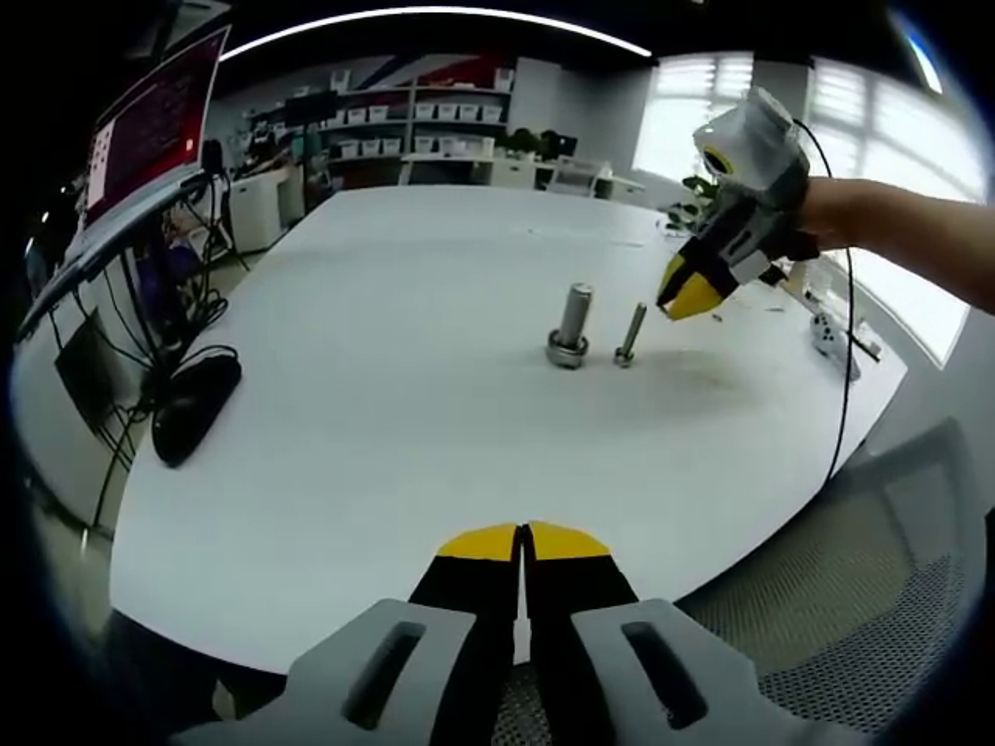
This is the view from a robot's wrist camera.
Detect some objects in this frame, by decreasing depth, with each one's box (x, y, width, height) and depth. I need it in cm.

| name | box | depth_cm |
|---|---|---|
| white storage bin | [440, 137, 25, 18] | 443.6 |
| white storage bin | [482, 106, 20, 17] | 422.0 |
| white storage bin | [459, 104, 21, 17] | 413.9 |
| white storage bin | [368, 106, 21, 17] | 381.1 |
| green potted plant | [667, 176, 51, 57] | 76.1 |
| large silver metal bolt | [614, 303, 33, 65] | 28.6 |
| large silver metal bolt | [547, 283, 45, 85] | 27.2 |

